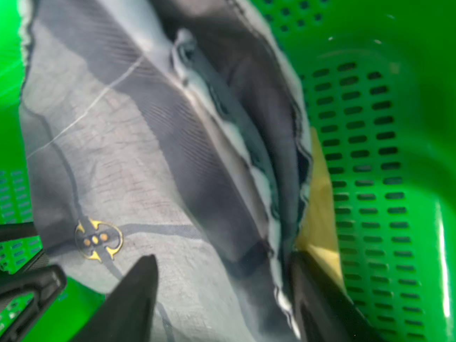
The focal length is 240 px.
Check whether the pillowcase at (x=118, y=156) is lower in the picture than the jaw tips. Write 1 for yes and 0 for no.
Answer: 0
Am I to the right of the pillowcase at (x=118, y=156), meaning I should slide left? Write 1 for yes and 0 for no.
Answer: 1
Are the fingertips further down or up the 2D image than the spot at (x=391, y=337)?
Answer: up
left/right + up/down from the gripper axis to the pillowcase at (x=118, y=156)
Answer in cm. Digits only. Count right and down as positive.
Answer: (-4.7, -3.2)
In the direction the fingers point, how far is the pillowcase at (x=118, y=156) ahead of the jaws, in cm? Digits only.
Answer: 3.5
